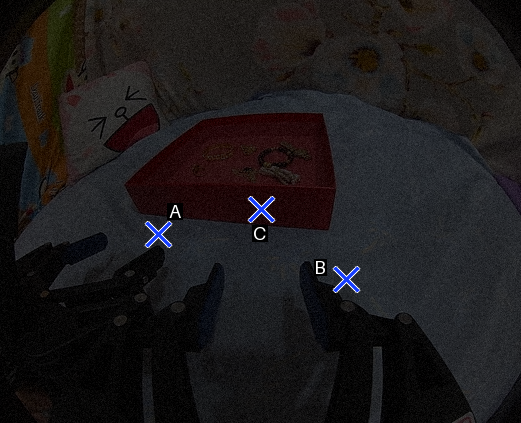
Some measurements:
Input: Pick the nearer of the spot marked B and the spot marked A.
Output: the spot marked B
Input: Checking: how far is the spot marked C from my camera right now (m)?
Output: around 0.189 metres
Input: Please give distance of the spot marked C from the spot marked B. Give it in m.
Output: around 0.099 metres
